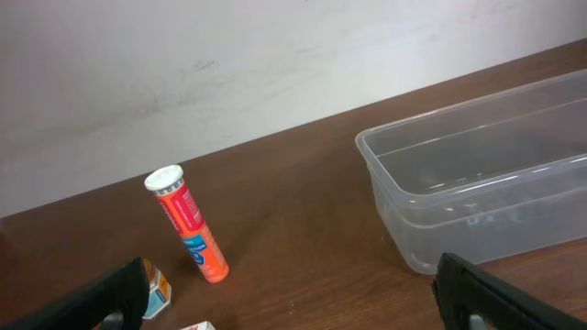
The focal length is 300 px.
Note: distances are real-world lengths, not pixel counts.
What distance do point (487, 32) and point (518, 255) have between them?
1.768ft

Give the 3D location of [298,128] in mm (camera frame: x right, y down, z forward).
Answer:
(9, -78, 627)

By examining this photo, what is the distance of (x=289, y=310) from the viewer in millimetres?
274

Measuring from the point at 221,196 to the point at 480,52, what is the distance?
2.004 feet

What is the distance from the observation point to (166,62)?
0.542 m

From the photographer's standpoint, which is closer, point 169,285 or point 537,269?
point 537,269

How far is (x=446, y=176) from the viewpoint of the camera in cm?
35.1

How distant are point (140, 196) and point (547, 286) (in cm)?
57.7

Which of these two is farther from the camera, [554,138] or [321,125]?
[321,125]

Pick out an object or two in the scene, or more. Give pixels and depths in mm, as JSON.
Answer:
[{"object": "white cap", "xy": [164, 178], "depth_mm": 261}, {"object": "small round yellow jar", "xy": [157, 286], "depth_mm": 294}]

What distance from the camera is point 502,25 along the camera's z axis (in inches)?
24.03

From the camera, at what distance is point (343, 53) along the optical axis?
1.921ft

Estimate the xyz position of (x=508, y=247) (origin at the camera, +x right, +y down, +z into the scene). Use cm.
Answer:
(18.5, 7.0, 25.4)

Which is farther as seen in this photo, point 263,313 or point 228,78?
point 228,78

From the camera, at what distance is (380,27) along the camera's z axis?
574 millimetres

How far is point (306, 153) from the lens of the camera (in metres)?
0.523

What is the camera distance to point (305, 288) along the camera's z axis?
290mm
